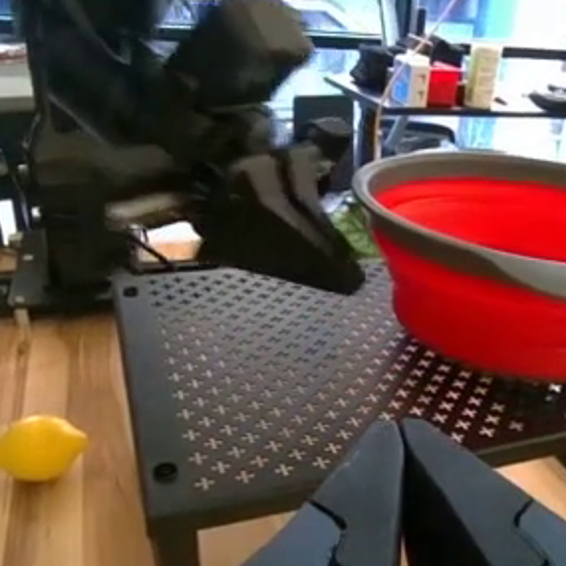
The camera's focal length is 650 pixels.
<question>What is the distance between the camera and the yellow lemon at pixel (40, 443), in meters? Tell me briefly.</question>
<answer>Along the camera's viewing axis, the yellow lemon at pixel (40, 443) is 0.421 m out.</answer>
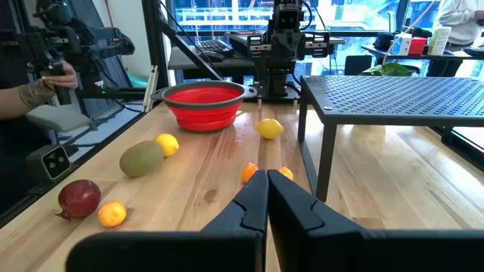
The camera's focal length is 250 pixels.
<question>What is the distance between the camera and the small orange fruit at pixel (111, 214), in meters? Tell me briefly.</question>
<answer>Along the camera's viewing axis, the small orange fruit at pixel (111, 214) is 0.303 m out.</answer>
